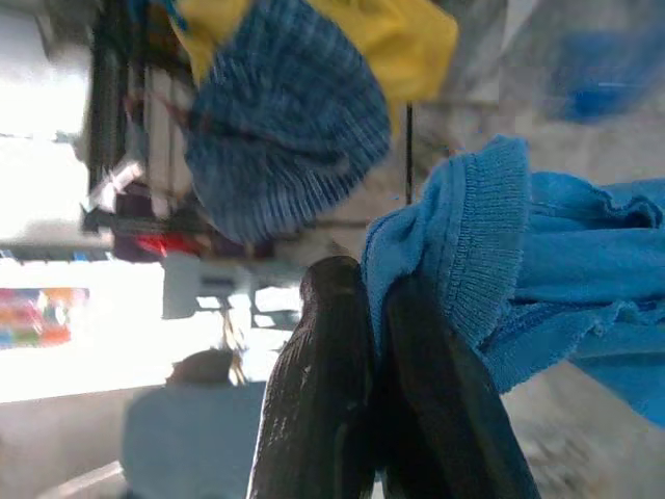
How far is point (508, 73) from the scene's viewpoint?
0.970 meters

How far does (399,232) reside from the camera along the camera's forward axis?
0.297ft

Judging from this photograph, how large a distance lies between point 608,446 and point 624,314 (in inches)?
33.65

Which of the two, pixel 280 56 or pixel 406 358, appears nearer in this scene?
pixel 406 358

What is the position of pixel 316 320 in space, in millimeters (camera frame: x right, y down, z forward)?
(-3, 12, 68)

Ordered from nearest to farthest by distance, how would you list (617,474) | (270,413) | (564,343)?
1. (270,413)
2. (564,343)
3. (617,474)

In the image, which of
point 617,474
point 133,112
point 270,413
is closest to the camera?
point 270,413

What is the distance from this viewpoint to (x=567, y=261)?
0.339 feet

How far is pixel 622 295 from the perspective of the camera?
0.339 ft

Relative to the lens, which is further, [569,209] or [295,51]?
[295,51]

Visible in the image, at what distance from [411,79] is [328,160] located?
9.42 inches

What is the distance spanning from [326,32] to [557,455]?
89.7 cm

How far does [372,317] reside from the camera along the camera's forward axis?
0.076 metres

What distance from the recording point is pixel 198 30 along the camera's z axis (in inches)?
25.52

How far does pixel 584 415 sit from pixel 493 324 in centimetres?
88.7

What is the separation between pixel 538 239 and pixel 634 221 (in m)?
0.031

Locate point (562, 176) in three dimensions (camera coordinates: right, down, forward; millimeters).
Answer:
(63, -20, 117)

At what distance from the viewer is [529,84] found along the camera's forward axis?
3.032 feet

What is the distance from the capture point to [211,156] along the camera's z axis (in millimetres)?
680

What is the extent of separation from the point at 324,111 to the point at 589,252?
658 millimetres

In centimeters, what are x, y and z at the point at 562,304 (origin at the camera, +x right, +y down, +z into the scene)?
(5.5, 1.3, 10.2)

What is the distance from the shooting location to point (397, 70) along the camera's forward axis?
776 millimetres

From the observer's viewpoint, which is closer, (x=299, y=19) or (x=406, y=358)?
(x=406, y=358)
